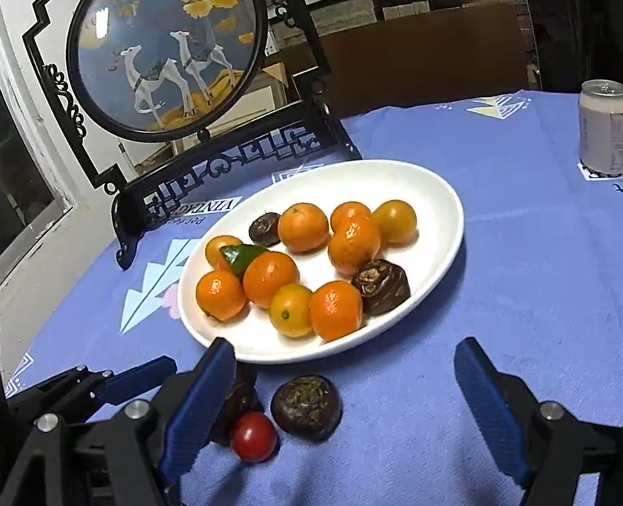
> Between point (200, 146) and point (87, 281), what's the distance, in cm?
29.9 cm
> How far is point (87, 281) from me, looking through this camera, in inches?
19.4 in
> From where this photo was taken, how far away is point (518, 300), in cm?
19.9 cm
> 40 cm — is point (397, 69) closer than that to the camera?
no
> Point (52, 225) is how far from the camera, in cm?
111.5 cm
